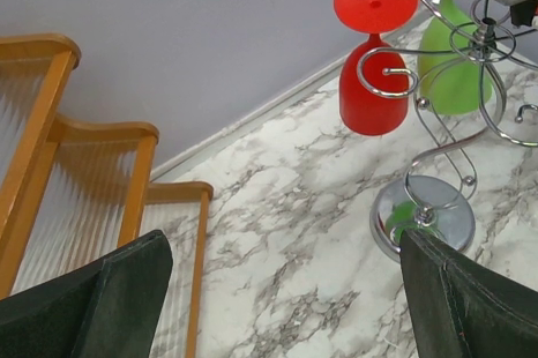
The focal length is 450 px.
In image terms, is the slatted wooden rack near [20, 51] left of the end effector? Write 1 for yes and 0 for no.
1
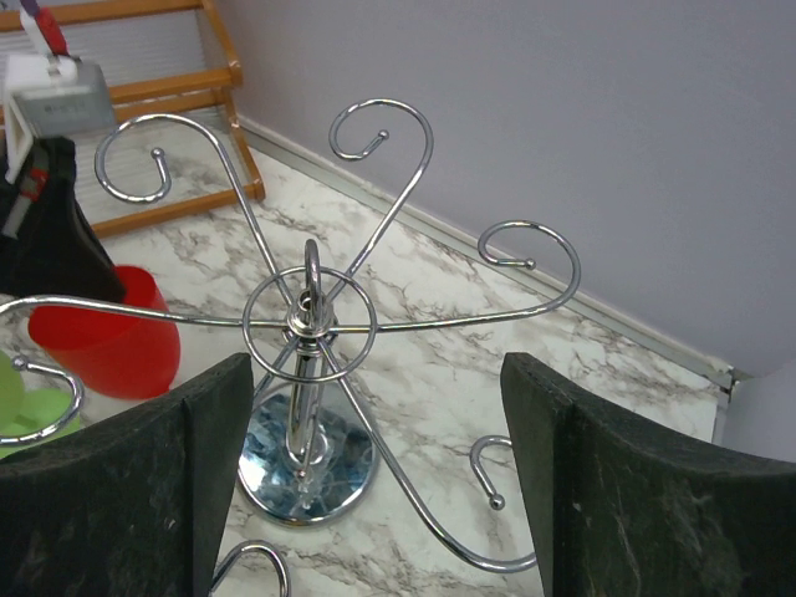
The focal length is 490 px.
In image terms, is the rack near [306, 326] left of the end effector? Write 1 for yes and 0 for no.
1
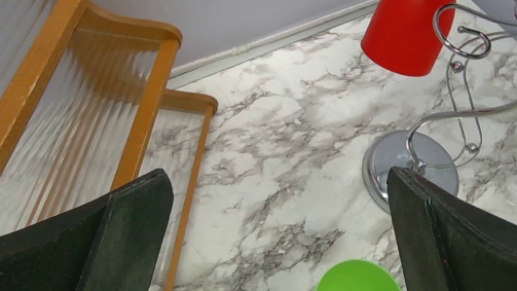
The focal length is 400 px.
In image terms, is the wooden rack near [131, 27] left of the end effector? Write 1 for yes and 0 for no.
1
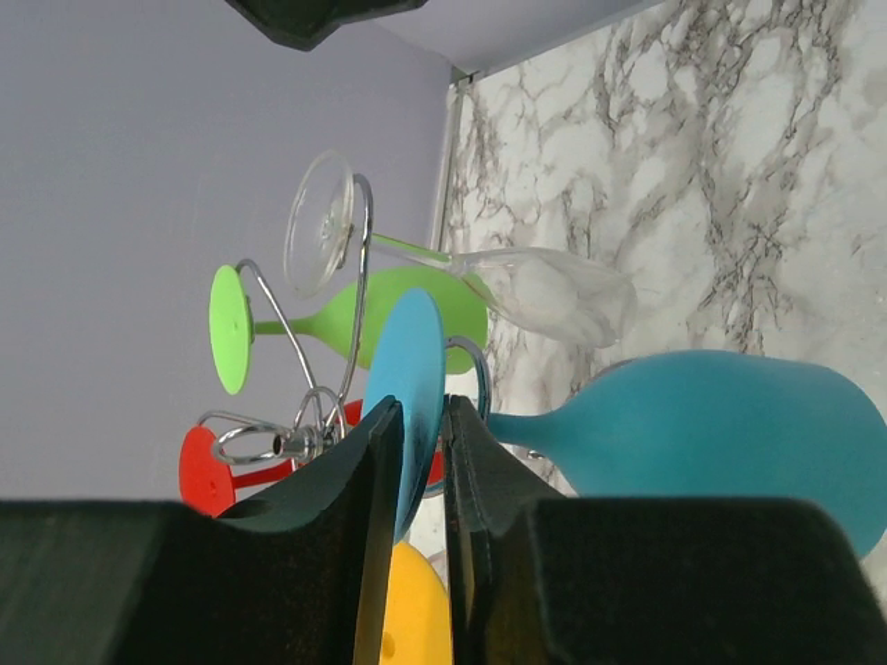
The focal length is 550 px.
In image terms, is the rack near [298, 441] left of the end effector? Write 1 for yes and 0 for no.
1
